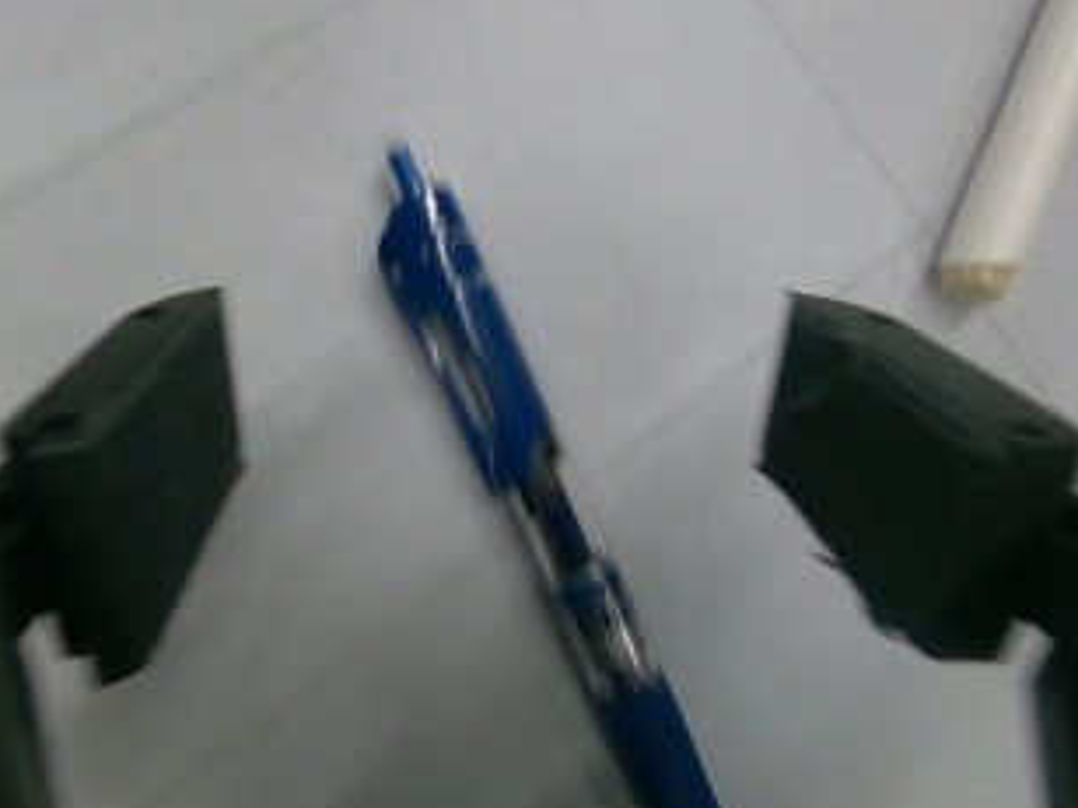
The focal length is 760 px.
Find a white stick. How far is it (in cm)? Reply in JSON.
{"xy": [1062, 61], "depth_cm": 13.6}
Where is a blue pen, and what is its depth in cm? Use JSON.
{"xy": [439, 281], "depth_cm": 12.7}
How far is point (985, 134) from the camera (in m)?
0.144
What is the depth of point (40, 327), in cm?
12.2
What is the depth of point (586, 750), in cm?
12.4
